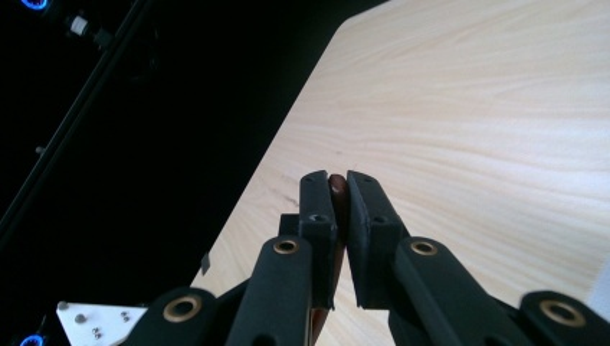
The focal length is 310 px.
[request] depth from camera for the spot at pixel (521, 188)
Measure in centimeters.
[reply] That's 19.6 cm.
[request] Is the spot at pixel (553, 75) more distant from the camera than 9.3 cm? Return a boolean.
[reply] True
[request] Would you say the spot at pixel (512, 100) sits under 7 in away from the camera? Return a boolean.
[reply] False
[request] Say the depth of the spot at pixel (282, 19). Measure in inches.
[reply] Its depth is about 43.2 in.
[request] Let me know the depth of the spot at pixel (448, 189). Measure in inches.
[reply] Maybe 9.4 in.
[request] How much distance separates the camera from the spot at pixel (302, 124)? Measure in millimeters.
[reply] Its depth is about 509 mm.
